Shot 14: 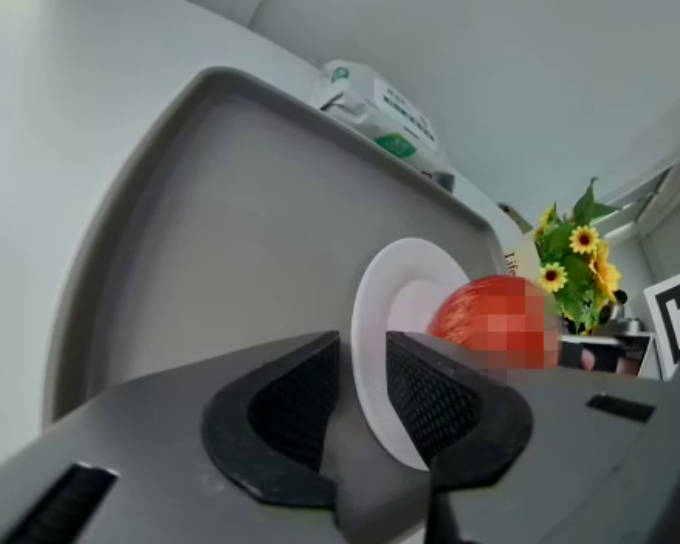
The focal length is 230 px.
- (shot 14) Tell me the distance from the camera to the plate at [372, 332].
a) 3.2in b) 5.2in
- b)
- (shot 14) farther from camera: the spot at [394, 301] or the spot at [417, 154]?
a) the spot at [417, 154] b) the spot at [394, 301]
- a)
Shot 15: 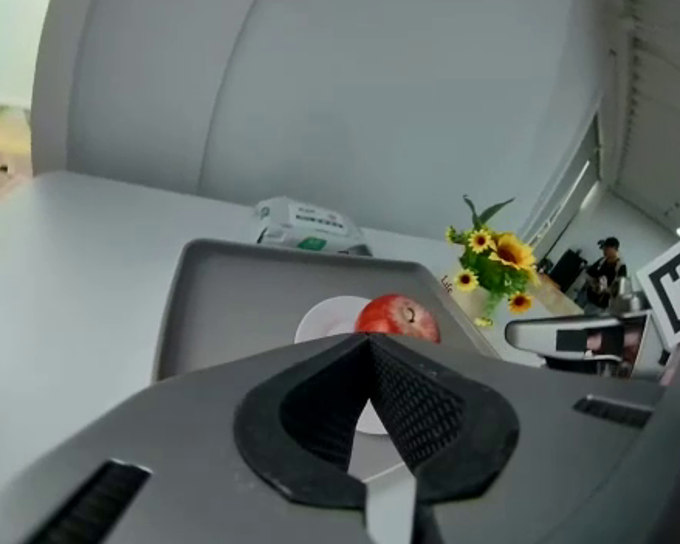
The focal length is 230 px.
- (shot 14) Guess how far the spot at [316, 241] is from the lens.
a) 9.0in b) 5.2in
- b)
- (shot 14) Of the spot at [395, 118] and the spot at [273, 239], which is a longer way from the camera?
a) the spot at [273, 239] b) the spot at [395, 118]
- b)
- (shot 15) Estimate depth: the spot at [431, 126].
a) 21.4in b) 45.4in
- a)
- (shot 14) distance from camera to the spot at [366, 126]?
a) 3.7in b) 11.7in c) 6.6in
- c)
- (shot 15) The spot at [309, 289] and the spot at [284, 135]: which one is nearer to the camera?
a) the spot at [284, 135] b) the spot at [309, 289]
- b)
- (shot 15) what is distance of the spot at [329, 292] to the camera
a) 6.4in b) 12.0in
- b)
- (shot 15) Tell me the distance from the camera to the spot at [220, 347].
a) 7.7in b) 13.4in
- a)
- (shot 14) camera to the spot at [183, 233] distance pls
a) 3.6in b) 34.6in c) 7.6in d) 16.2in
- a)
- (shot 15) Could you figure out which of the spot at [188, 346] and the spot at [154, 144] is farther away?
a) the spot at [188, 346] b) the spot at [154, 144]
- b)
